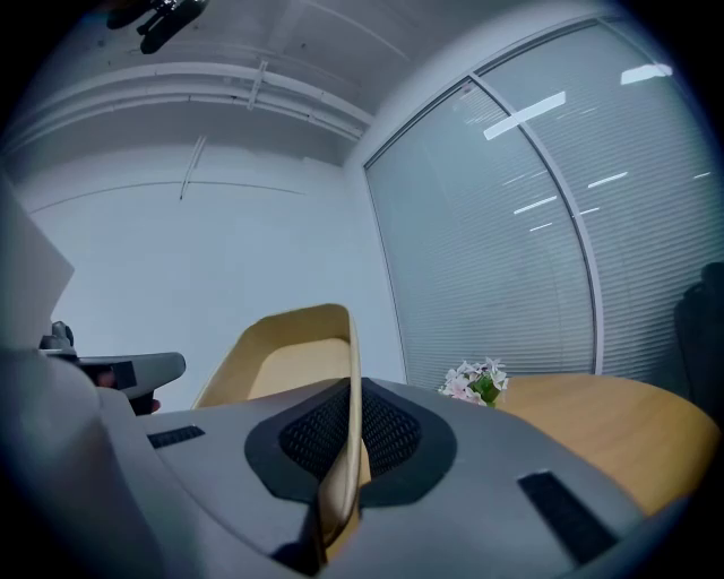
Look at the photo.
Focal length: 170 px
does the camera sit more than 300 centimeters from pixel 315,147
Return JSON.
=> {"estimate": false}
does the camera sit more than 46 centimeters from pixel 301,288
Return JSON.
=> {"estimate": true}
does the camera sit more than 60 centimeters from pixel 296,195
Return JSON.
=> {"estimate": true}
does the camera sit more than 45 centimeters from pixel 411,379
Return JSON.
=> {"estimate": true}
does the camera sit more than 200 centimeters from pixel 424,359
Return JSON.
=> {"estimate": false}
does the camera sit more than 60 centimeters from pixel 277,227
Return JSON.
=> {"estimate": true}
